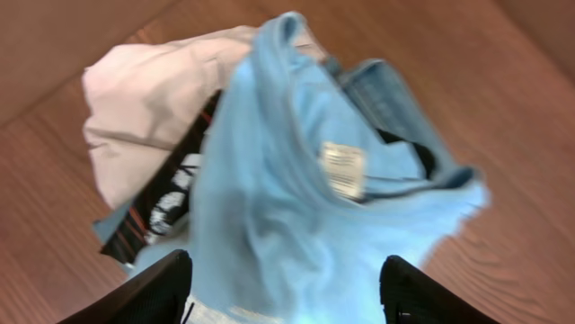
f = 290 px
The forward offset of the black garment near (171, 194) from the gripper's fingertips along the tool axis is 124 mm.
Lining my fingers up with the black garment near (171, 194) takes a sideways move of 92 mm to the left.
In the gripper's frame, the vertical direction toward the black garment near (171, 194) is down.
